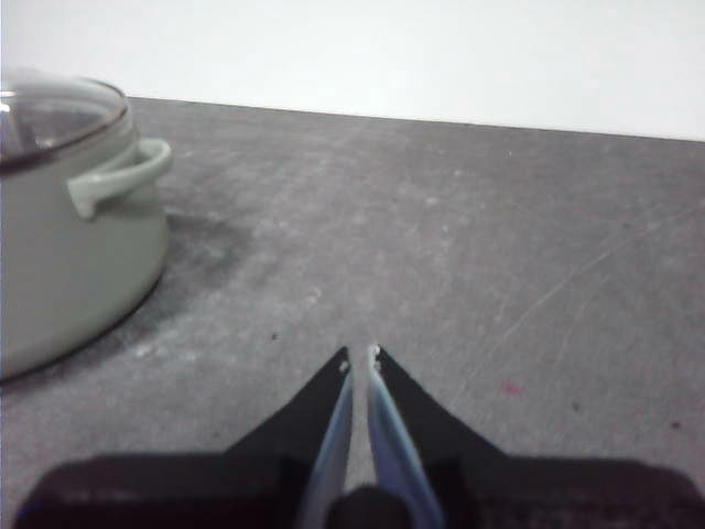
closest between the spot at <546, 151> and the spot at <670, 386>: The spot at <670, 386>
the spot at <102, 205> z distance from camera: 11.7 inches
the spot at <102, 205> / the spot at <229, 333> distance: 4.6 inches
